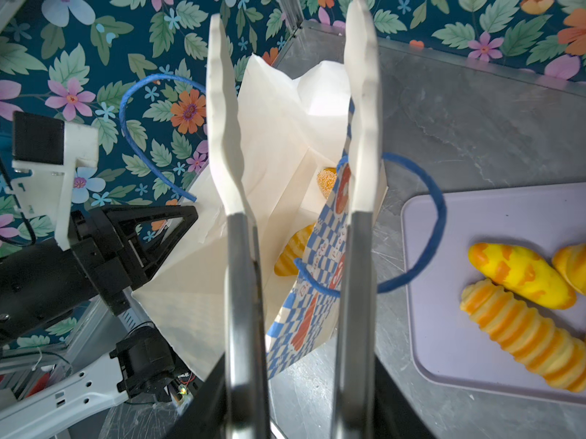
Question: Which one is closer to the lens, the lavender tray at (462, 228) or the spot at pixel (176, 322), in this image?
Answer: the spot at pixel (176, 322)

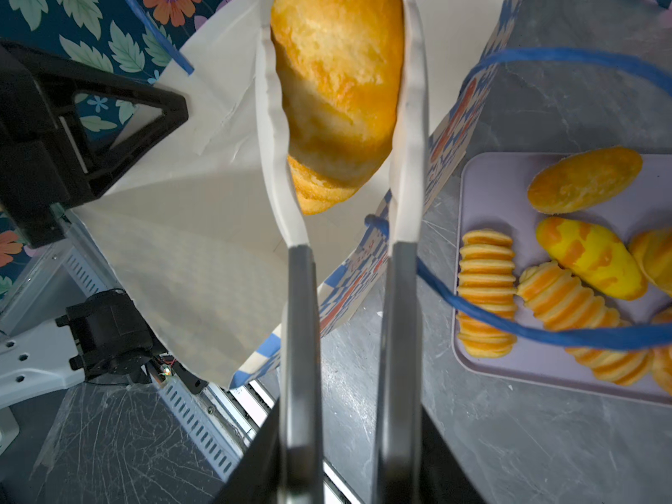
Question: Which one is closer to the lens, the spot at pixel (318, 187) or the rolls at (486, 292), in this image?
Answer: the spot at pixel (318, 187)

